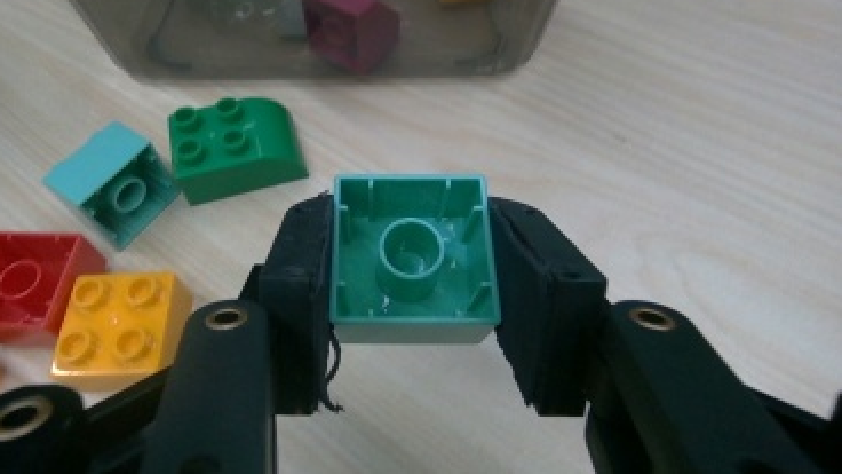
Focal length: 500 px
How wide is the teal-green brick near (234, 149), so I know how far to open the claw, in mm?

About 47 mm.

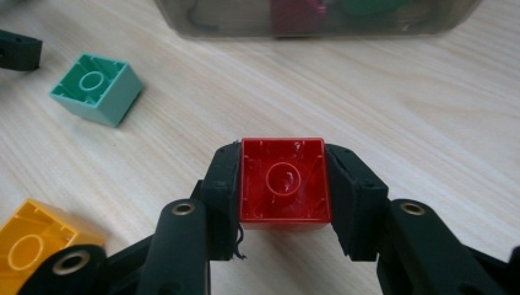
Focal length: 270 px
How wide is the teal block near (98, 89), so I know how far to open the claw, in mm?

About 37 mm.

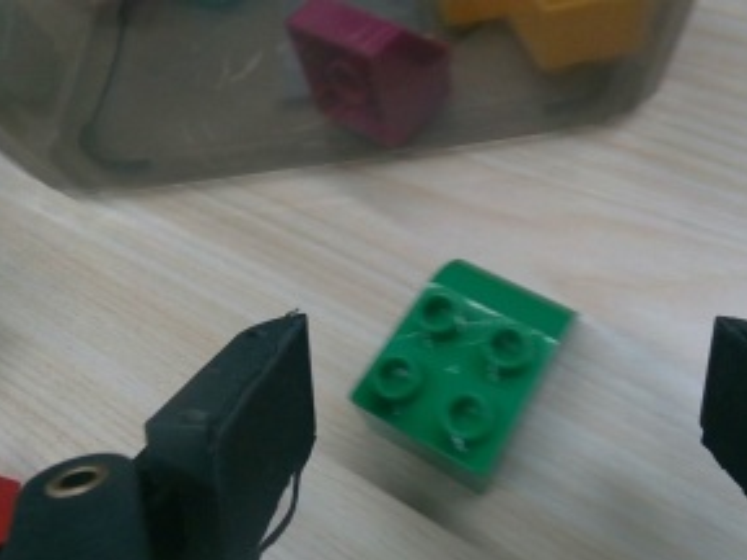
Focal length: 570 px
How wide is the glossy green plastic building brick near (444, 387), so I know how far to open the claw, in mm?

About 32 mm.

